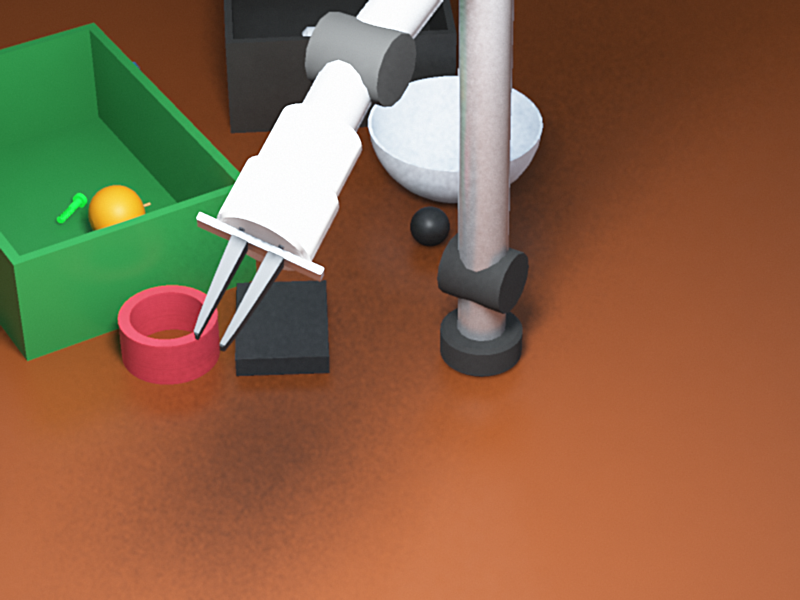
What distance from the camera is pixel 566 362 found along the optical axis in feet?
6.849

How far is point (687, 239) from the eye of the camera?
88.66 inches

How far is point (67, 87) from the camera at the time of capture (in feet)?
7.854

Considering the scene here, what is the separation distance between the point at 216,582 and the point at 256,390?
263 millimetres

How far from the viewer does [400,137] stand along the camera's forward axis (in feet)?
7.734

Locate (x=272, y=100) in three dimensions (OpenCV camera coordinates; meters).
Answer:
(-0.146, -0.228, 2.394)

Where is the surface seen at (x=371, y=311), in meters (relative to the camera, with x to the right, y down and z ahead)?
(-0.029, 0.012, 2.153)

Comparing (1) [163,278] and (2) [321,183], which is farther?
(1) [163,278]

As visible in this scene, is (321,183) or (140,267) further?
(140,267)

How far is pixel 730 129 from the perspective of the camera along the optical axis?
7.948ft

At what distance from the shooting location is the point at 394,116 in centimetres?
235.3

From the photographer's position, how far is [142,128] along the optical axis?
91.35 inches

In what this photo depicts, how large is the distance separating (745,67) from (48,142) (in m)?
0.837

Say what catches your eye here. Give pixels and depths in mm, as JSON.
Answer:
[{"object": "box", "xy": [285, 331], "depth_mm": 2090}, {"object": "ball", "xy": [430, 226], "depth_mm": 2213}]

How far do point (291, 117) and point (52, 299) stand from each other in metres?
0.513

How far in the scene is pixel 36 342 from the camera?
2082 millimetres

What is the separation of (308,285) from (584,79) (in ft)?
1.769

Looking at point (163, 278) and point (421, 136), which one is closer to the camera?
point (163, 278)
